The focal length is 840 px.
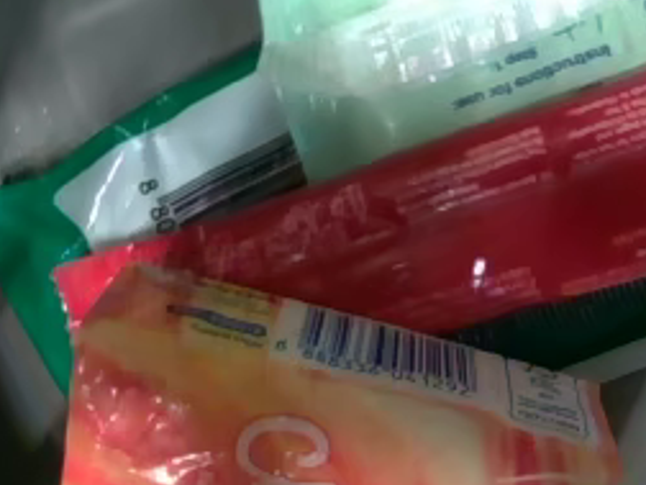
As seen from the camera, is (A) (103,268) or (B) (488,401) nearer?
(B) (488,401)

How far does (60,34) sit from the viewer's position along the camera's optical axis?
154 mm

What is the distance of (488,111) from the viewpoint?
0.128 m

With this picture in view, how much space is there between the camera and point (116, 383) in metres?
0.116

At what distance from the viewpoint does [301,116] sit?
139 millimetres

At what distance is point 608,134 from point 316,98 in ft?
0.148

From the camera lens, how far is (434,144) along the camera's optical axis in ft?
0.417

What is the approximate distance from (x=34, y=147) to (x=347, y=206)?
0.068m

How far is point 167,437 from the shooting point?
0.382 ft

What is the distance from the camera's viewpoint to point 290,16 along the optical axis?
0.435 ft

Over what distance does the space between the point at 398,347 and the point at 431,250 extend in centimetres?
1.6

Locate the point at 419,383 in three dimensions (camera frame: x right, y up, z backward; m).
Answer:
(0.013, -0.020, -0.118)

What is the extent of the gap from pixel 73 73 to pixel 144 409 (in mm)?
72

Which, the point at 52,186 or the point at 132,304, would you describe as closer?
the point at 132,304

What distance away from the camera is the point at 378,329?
0.126m

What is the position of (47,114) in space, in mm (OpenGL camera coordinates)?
(-54, 25, -158)

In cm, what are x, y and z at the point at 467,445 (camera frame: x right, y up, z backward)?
(1.9, -2.7, -11.3)

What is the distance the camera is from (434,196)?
0.127 meters

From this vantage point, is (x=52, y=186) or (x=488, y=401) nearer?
(x=488, y=401)

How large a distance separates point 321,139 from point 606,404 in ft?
0.218
